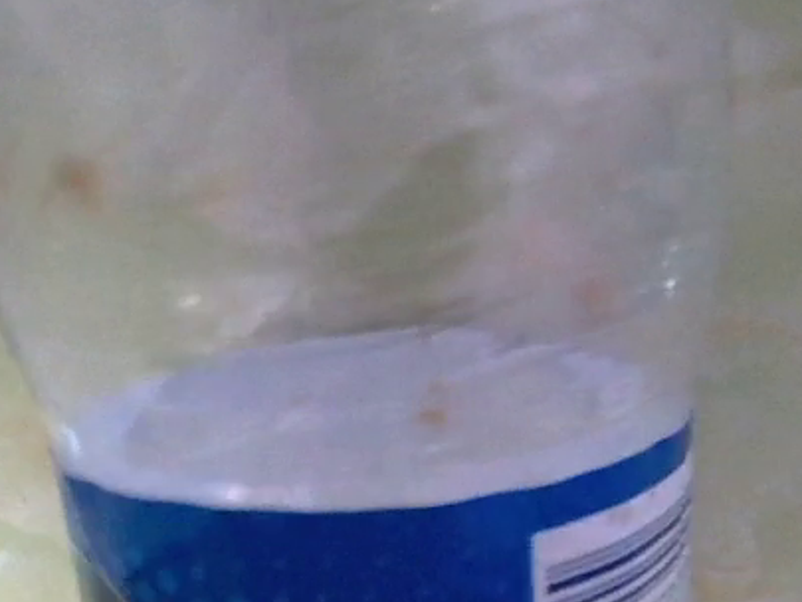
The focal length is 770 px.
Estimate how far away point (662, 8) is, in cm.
8.9
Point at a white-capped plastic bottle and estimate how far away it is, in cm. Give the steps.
Pixel: (341, 191)
Edge pixels: (32, 380), (690, 380)
Span in pixels = 690 − 32 = 658 px
True span ≈ 9.3 cm
Distance = focal length × true span ÷ span in pixels = 770 × 9.3 ÷ 658 = 10.9 cm
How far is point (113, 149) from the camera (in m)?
0.102
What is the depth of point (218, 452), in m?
0.057
